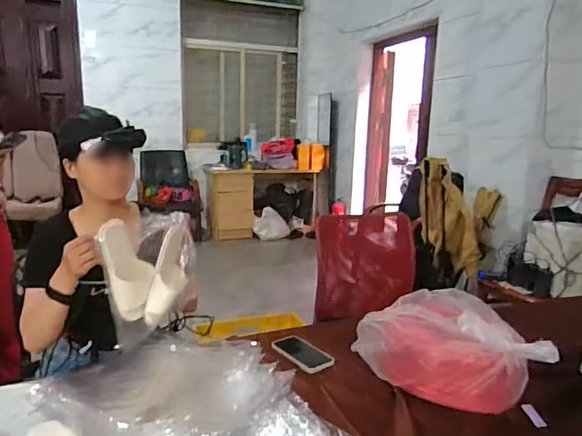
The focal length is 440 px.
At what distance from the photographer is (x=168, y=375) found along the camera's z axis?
3.009 feet

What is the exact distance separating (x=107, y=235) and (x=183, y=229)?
191mm

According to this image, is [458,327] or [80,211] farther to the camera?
[80,211]

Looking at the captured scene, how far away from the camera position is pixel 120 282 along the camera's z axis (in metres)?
1.035

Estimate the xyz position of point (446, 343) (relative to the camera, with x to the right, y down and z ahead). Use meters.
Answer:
(0.319, 0.259, 0.920)

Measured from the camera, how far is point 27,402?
0.888 meters

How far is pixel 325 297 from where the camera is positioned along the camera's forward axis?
1955mm

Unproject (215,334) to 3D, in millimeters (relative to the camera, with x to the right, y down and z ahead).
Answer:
(-365, 564, 2117)

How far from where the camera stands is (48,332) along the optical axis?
106.4 cm

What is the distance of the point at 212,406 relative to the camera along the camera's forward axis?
830mm

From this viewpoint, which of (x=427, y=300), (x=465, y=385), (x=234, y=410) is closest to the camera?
(x=234, y=410)

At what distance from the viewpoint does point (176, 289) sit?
43.62 inches

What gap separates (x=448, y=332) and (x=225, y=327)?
1.419 metres

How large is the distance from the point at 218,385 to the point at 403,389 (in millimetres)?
404

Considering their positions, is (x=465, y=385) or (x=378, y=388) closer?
(x=465, y=385)

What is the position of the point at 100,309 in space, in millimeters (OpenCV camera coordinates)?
(-526, 253, 1200)

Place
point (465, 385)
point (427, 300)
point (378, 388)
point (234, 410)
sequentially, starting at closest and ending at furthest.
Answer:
point (234, 410), point (465, 385), point (378, 388), point (427, 300)

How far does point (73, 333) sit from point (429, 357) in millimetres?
921

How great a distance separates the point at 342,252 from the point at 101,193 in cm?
123.3

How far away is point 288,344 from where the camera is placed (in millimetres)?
1198

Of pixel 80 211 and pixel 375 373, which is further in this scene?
pixel 80 211

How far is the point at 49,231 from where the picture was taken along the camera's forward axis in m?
1.187

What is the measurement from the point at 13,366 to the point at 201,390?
1442 millimetres
